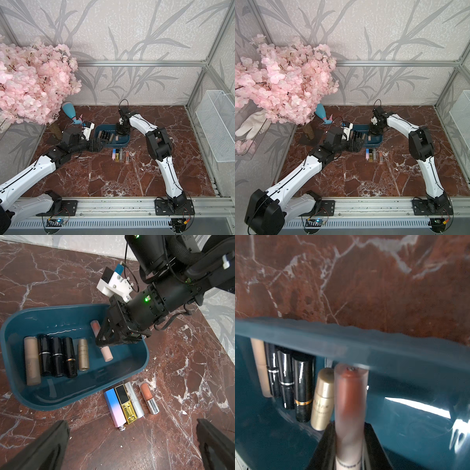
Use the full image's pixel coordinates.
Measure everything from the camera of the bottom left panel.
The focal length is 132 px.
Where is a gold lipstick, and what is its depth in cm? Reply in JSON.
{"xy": [84, 354], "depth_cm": 28.1}
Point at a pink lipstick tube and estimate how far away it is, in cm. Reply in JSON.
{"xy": [107, 354], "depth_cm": 29.6}
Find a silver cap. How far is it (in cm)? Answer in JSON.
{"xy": [153, 407], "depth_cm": 30.7}
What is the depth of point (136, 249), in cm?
18.6
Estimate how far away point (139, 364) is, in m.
0.316
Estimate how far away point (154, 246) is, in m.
0.173
